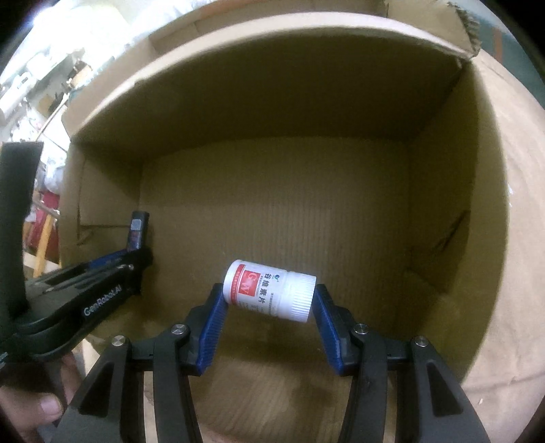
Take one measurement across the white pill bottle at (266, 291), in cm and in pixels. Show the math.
Real size ≈ 2.6 cm
Opposite edges: (262, 313), (272, 267)
Apparent size = √((272 - 262)² + (313 - 267)²) = 47 px
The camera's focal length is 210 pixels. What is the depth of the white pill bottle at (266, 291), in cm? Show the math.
Distance from the camera = focal length · real size / apparent size = 210 · 2.6 / 47 = 11.6 cm
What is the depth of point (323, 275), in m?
0.156
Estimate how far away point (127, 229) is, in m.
0.205
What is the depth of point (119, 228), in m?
0.192
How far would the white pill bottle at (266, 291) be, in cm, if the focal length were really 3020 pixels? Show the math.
Distance from the camera = focal length · real size / apparent size = 3020 · 2.6 / 47 = 167.1 cm
